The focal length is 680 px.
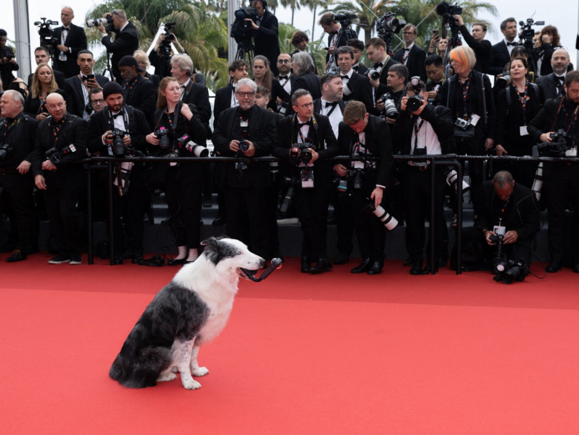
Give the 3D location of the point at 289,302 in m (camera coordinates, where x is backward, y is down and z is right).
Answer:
(-6.39, 0.80, 0.00)

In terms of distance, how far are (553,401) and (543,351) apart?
0.97 meters

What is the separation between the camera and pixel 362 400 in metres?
3.97

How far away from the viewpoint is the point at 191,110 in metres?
8.04

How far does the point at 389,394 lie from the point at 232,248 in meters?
1.28

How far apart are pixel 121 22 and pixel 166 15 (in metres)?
22.8

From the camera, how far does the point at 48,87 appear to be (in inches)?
359

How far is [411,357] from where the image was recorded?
187 inches

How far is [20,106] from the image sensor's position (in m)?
8.55

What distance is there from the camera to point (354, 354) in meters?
4.82

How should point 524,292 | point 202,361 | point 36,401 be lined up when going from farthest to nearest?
point 524,292, point 202,361, point 36,401

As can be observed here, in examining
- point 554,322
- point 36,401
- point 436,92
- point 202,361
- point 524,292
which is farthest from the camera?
point 436,92

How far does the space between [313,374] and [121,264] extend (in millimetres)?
4441

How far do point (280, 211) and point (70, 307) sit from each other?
2686mm

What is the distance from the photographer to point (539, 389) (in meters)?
4.14

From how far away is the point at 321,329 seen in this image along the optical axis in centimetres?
549

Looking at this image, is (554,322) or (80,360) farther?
(554,322)

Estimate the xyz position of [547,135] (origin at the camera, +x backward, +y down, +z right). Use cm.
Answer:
(-749, -90, 284)

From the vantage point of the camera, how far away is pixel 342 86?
7.96 meters

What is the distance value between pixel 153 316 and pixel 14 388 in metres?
0.99

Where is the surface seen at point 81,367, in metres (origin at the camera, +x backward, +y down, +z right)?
(-4.55, 1.01, -1.41)

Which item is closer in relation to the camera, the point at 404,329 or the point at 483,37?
the point at 404,329

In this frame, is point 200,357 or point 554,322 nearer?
point 200,357
